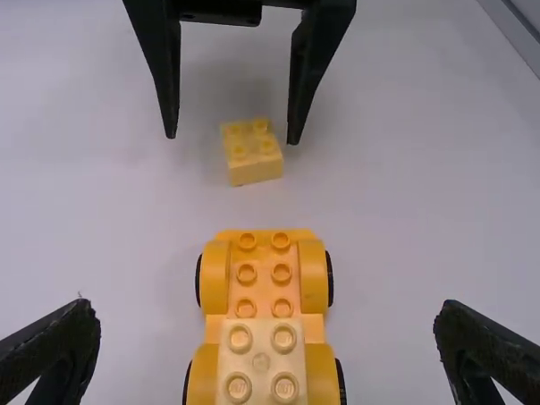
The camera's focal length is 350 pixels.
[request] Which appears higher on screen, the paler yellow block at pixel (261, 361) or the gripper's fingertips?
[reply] the gripper's fingertips
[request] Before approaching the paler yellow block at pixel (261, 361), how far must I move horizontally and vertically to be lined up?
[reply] 0.1 cm left, 3.4 cm down
